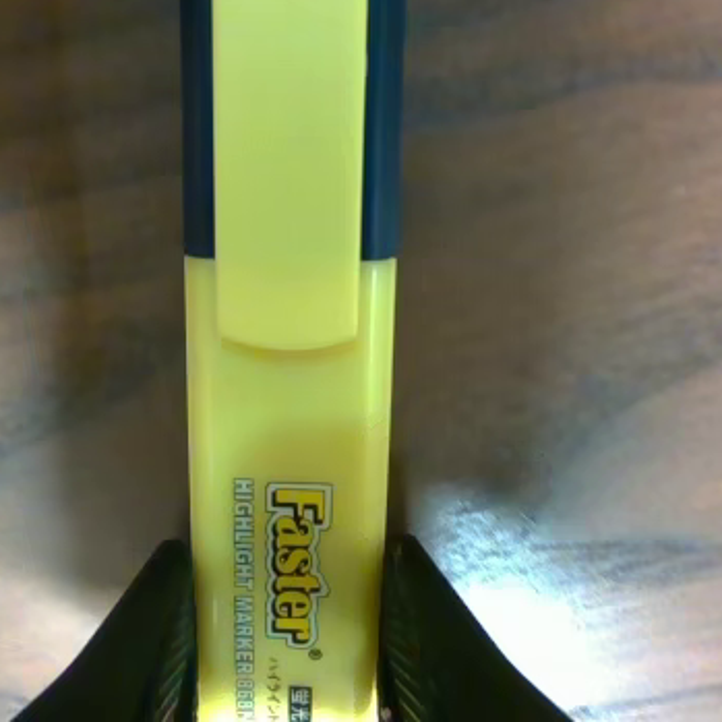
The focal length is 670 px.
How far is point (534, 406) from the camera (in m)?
0.091
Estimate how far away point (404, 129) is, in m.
0.083
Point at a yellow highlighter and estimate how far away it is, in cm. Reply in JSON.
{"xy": [294, 40], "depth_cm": 6.6}
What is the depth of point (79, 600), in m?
0.102
